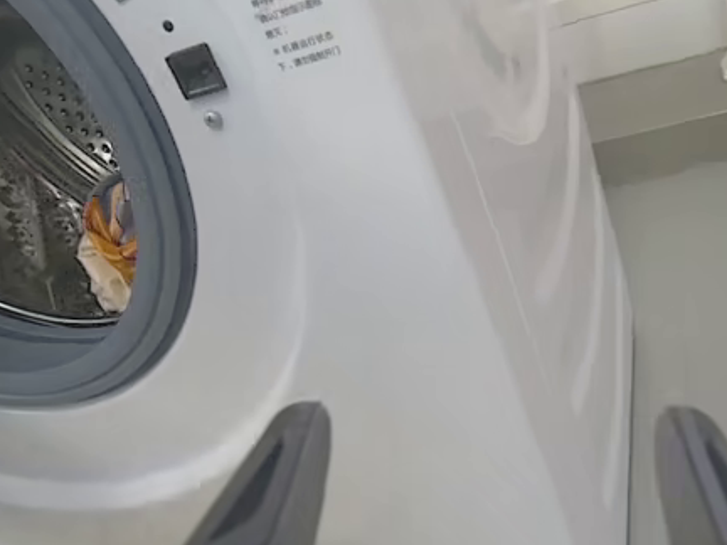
### The machine @ (403, 113) is less than 200 millimetres from camera, true?
No.

### Kindly provide the distance between the machine @ (403, 113) and the spot at pixel (535, 276). Roughly is fine.
172 millimetres.

### I'm wondering how far the spot at pixel (310, 266) is from the spot at pixel (404, 301). Roughly is fine.
49 millimetres.

### Quick one: depth of the spot at pixel (535, 276)? Roughly is fine.
491 millimetres.

